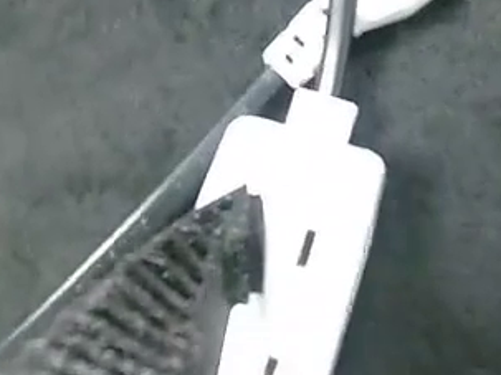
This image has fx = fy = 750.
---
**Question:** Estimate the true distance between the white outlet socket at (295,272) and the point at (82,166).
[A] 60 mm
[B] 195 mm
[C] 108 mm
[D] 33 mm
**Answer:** [A]

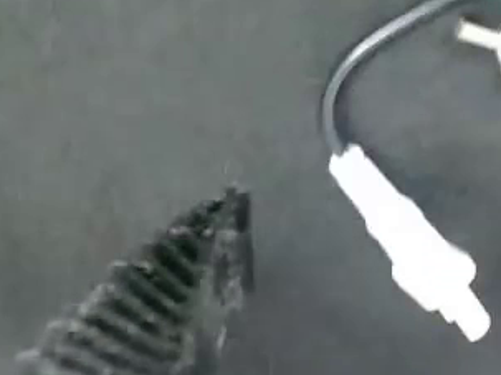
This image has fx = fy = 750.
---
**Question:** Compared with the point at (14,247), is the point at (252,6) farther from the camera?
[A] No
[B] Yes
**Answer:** [A]

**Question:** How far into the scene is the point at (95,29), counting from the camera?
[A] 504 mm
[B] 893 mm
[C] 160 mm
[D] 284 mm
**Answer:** [C]

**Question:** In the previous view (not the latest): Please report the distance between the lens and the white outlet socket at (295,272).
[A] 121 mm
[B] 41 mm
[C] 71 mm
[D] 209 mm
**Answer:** [A]

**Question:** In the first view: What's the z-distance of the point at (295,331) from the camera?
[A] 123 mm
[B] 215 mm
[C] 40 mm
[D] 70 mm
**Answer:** [A]

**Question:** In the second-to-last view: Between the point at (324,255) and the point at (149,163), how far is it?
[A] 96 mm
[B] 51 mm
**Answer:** [B]

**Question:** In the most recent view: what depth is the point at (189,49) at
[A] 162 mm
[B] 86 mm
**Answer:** [A]

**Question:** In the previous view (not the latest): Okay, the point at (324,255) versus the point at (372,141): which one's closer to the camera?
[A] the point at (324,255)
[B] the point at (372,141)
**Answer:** [A]

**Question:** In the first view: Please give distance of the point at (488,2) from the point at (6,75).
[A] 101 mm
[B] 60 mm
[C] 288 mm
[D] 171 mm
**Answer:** [A]

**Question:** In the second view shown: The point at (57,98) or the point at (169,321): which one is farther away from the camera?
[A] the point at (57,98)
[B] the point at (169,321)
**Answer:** [A]

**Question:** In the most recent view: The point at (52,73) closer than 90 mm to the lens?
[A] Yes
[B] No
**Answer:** [B]

